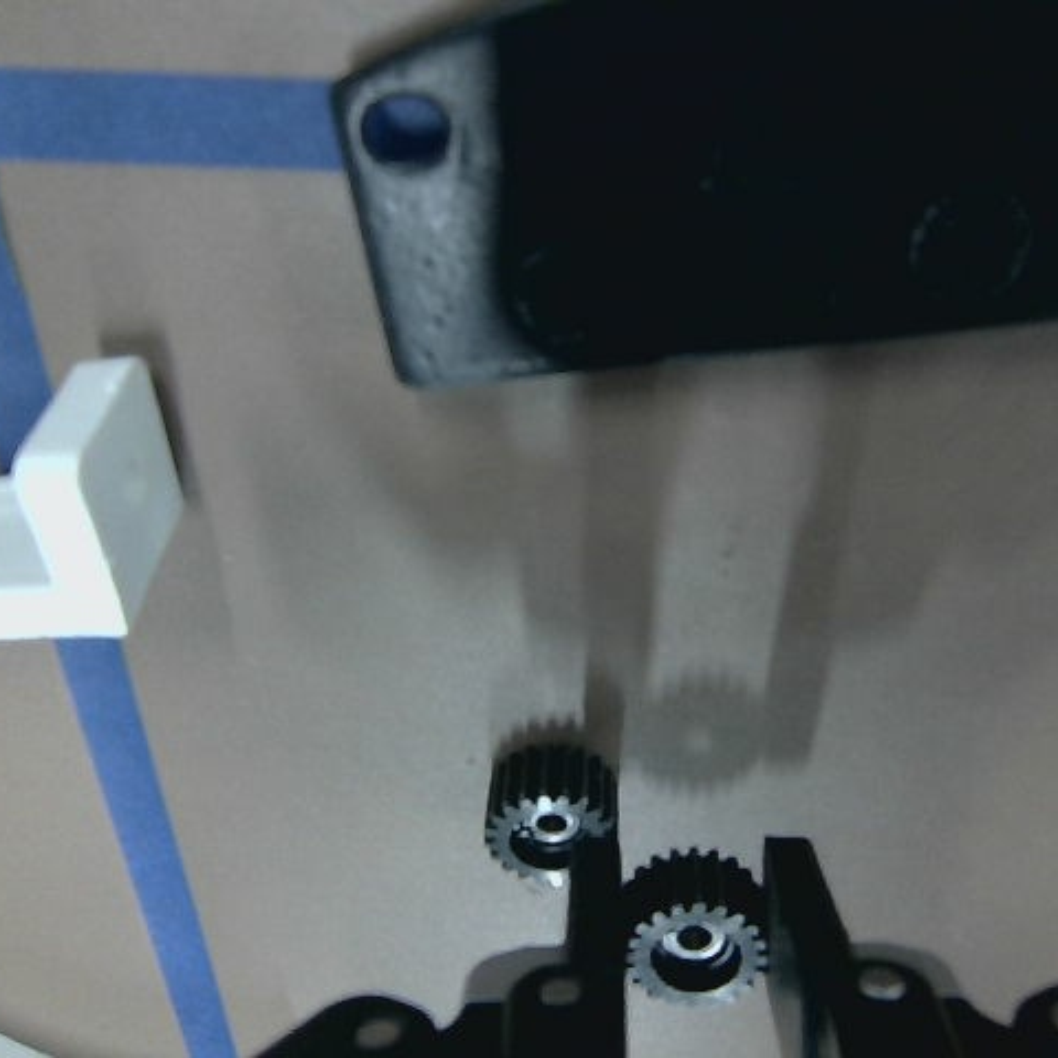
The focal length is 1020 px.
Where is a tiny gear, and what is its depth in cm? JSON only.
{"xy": [697, 948], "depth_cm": 15.1}
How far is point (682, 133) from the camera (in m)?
0.106
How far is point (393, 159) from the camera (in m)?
0.108
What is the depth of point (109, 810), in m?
0.174
